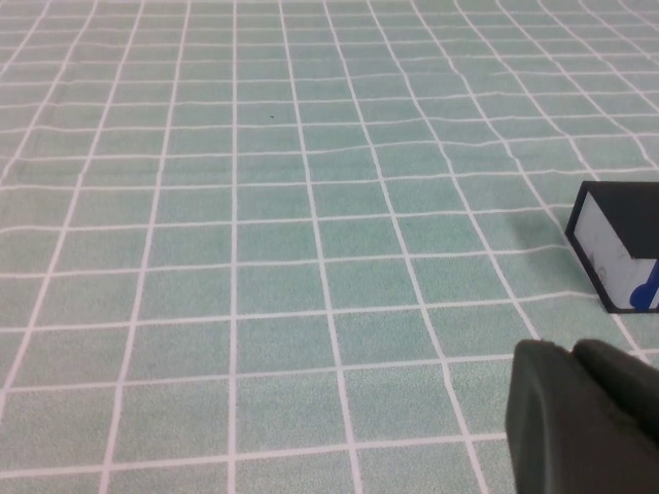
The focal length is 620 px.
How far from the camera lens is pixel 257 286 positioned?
0.32m

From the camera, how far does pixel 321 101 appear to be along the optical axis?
483 millimetres

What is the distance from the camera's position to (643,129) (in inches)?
17.94

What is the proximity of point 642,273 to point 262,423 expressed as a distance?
18.6 cm

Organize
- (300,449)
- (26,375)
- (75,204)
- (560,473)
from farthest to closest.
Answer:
(75,204) → (26,375) → (300,449) → (560,473)

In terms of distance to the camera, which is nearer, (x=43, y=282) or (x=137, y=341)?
(x=137, y=341)

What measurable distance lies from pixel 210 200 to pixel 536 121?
0.25m

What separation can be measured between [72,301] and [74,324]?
17 millimetres

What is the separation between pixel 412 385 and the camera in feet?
0.89

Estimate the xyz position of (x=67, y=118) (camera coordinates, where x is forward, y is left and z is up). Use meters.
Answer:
(0.451, 0.186, 0.099)

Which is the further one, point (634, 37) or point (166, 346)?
point (634, 37)

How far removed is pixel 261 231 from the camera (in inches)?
13.99

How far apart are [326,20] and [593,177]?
13.28 inches

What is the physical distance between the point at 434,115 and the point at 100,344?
296 millimetres

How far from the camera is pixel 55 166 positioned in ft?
1.32

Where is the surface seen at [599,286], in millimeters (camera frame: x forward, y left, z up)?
(318, -139, -16)

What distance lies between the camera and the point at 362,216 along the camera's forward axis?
36.8cm

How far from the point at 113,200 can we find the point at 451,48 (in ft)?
1.14

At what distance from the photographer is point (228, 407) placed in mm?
261

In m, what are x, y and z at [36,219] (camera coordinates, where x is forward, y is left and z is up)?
(0.358, 0.165, 0.021)

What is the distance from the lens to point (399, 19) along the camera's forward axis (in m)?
0.63

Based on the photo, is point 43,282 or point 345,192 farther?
point 345,192

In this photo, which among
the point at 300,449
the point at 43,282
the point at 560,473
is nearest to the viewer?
the point at 560,473
